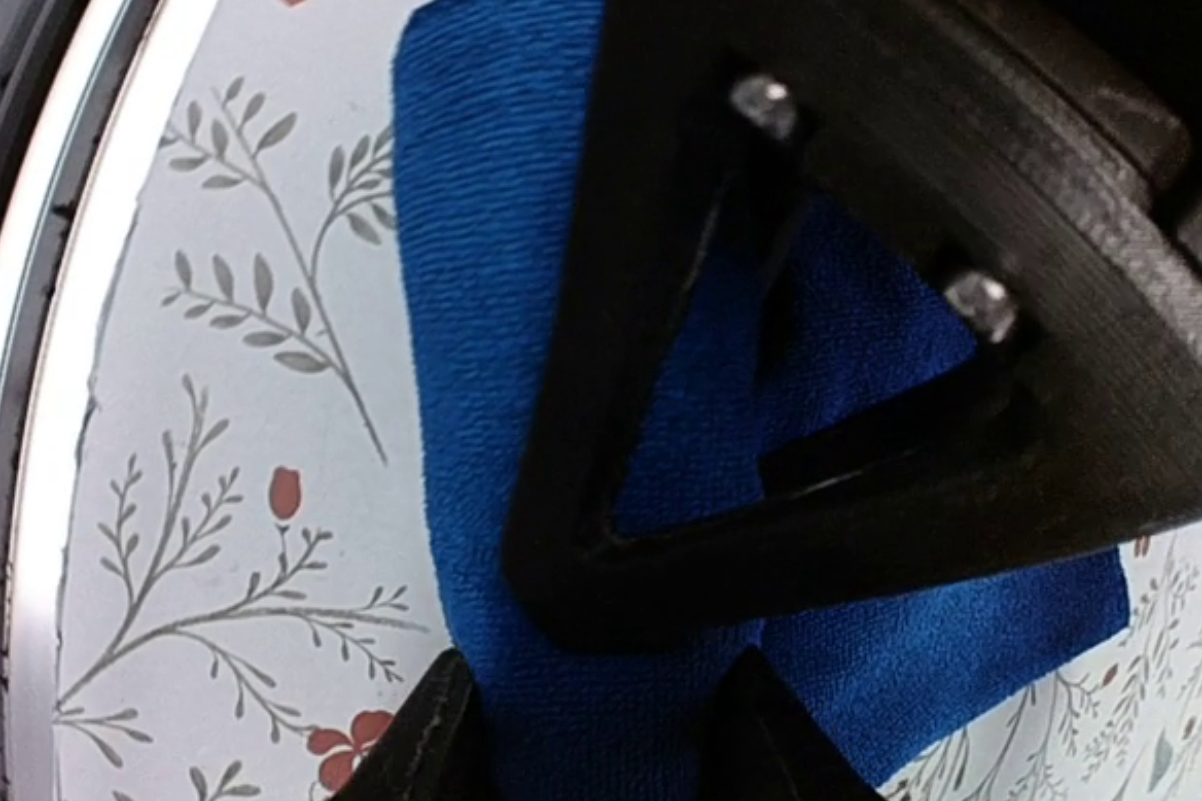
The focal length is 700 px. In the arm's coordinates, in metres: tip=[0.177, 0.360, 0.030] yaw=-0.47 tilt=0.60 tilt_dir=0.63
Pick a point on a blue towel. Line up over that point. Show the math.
Blue towel: at (595, 734)
Where the gripper would land: (597, 675)
Gap right in the image ~ -0.005 m
Gap up in the image ~ 0.000 m
Image right, in the arm's axes = (cos(yaw), sin(yaw)) = (cos(-0.47), sin(-0.47)) = (0.892, -0.453)
Image up, in the arm's axes = (-sin(yaw), cos(yaw)) = (0.453, 0.892)
Move = gap right * image right + gap up * image up = -0.005 * (0.892, -0.453) + 0.000 * (0.453, 0.892) = (-0.004, 0.002) m
Goal = tip + move = (0.177, 0.360) + (-0.004, 0.002) = (0.173, 0.362) m
Distance to move = sqrt((-0.004)**2 + 0.002**2) = 0.004 m
Lined up already (within 0.02 m)? 0.004 < 0.02, so yes
